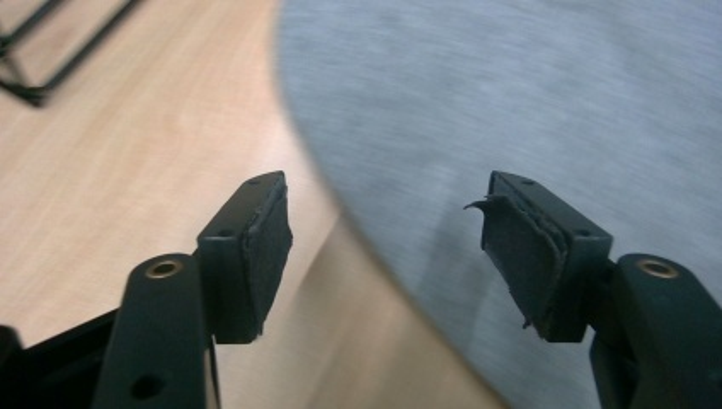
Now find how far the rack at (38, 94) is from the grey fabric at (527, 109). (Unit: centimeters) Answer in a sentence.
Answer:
The distance from the grey fabric at (527, 109) to the rack at (38, 94) is 19.1 centimeters.
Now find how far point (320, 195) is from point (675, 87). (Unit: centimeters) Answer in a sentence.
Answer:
The distance from point (675, 87) to point (320, 195) is 13.6 centimeters.
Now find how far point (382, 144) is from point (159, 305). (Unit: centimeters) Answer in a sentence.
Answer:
The distance from point (159, 305) to point (382, 144) is 9.3 centimeters.
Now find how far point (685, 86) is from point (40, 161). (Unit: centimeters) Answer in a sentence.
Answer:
The distance from point (40, 161) to point (685, 86) is 24.2 centimeters.
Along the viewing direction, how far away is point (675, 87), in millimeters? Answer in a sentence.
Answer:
From the viewpoint of this photo, point (675, 87) is 135 millimeters away.
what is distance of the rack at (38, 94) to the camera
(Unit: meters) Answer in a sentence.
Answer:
The depth of the rack at (38, 94) is 0.146 meters.
